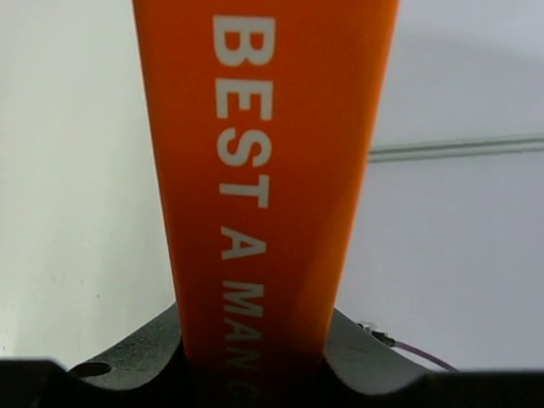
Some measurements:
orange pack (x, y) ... (266, 167)
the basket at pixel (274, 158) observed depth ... no basket visible
